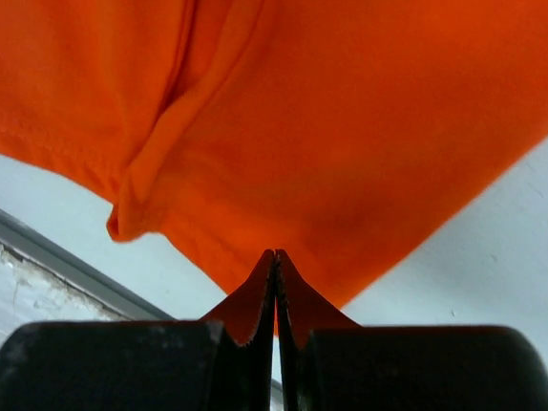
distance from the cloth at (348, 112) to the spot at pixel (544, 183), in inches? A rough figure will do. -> Looks like 3 inches.
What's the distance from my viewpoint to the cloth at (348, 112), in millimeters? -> 138 millimeters, roughly.
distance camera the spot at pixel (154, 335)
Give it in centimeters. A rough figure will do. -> 3 centimeters from the camera.
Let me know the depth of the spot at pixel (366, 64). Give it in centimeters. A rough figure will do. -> It's about 13 centimeters away.
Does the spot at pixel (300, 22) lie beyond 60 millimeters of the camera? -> yes
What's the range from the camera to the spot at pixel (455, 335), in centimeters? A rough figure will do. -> It's roughly 3 centimeters from the lens.
